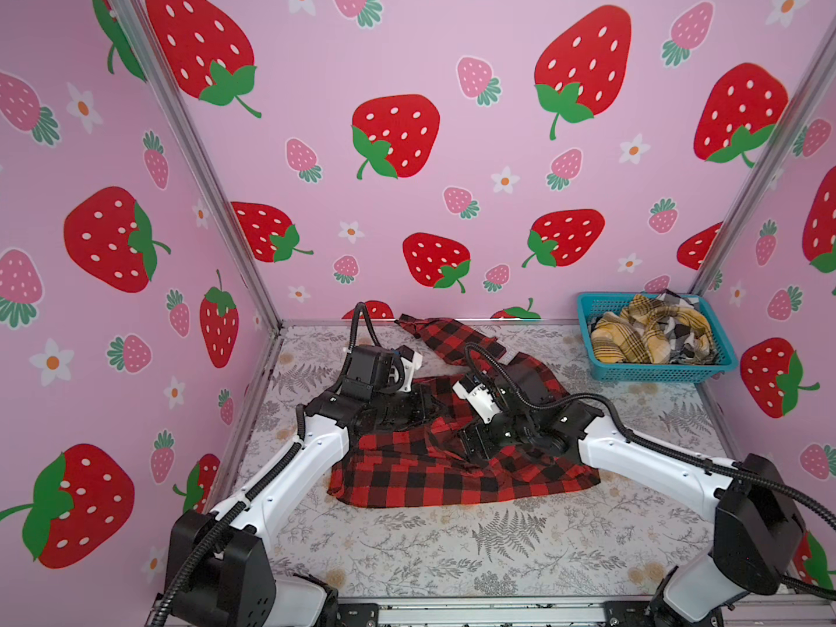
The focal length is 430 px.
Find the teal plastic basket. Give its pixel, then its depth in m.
(665, 336), 1.069 m
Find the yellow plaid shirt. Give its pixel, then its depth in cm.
(647, 331), 107.7 cm
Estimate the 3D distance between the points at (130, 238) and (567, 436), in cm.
78.4
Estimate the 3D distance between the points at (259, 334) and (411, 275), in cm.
47.3
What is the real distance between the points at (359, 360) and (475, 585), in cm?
48.7
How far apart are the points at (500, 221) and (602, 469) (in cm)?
67.1
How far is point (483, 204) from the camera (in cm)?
99.6
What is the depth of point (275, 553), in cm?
83.8
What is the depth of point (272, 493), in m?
0.468
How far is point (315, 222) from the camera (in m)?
1.028
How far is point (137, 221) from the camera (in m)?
0.730
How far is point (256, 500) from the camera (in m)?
0.457
